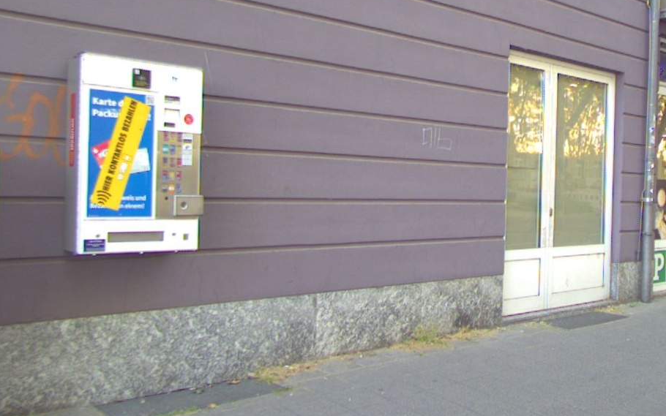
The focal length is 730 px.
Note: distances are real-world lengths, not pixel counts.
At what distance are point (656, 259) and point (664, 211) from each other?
671 mm

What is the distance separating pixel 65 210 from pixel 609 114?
222 inches

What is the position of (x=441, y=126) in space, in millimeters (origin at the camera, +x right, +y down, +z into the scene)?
(899, -643, 5882)

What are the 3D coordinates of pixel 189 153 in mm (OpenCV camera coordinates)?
(-801, -305, 4288)

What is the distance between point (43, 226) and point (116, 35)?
1095 millimetres

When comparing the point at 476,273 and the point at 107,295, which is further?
the point at 476,273

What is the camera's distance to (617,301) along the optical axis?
24.4 ft

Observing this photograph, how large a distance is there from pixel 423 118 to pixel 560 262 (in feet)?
7.97

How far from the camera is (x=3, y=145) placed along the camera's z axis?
4.01m

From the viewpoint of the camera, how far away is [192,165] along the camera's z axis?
4.35 metres

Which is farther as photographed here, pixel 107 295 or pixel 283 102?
pixel 283 102

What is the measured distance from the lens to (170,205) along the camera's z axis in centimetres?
424

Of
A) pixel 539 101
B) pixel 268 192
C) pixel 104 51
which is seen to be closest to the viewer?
pixel 104 51

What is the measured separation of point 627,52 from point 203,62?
4973 millimetres

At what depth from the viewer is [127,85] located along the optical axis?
4109mm

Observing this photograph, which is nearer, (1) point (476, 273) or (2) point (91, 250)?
(2) point (91, 250)

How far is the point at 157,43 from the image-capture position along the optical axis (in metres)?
4.45

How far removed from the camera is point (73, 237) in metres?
4.14

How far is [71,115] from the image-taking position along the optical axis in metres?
4.19

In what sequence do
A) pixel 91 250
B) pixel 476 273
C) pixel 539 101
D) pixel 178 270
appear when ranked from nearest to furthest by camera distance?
1. pixel 91 250
2. pixel 178 270
3. pixel 476 273
4. pixel 539 101

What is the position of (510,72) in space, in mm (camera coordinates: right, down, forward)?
(1586, -1164, 6307)

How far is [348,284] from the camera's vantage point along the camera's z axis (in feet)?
17.6

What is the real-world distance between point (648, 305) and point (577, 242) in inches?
41.9
